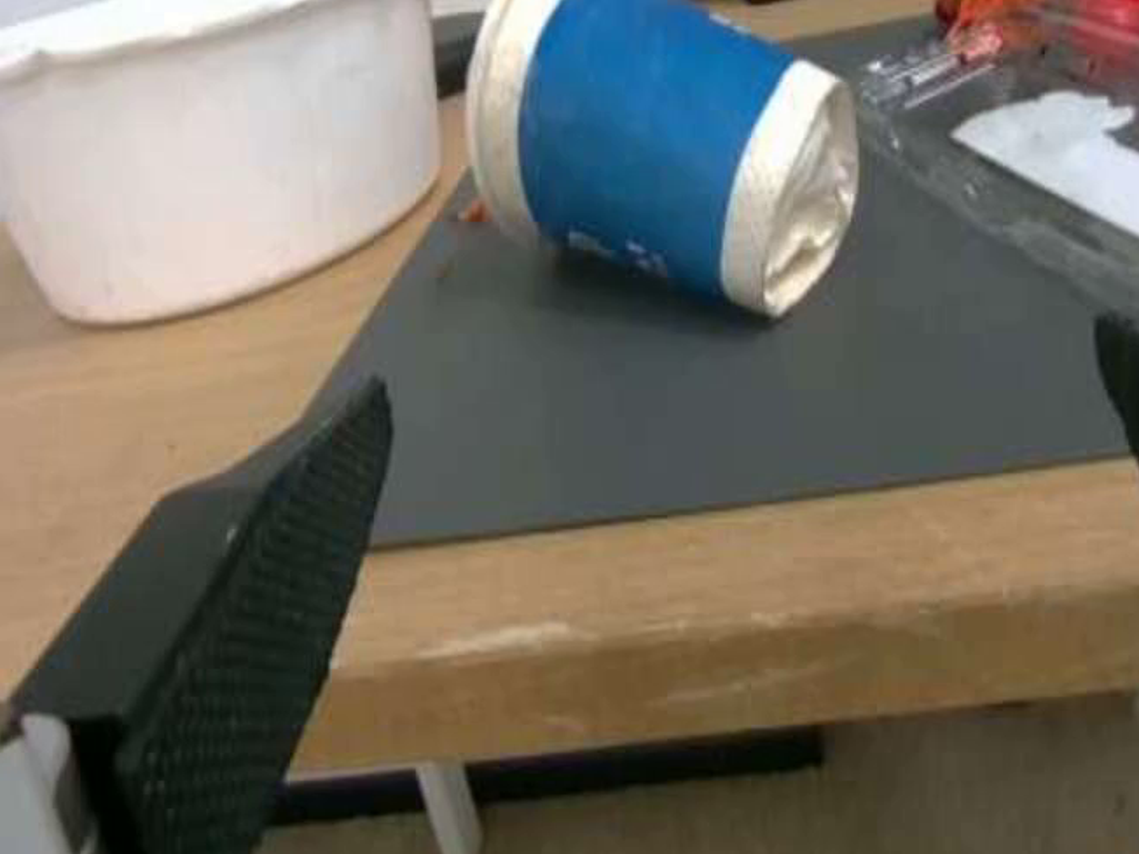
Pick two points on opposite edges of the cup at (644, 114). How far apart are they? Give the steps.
Real span: about 13.4 cm
Edge pixels: (471, 58), (858, 183)
Span in the image = sqrt((858 - 471)^2 + (183 - 58)^2) = 407 px
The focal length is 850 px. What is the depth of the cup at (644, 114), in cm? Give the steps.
Distance = focal length * real span / span in the image = 850 * 13.4 / 407 = 28.0 cm
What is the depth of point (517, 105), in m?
0.283
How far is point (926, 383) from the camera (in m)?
0.224
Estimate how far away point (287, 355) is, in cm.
31.5
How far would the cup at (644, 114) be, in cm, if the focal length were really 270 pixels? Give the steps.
Distance = focal length * real span / span in the image = 270 * 13.4 / 407 = 8.9 cm
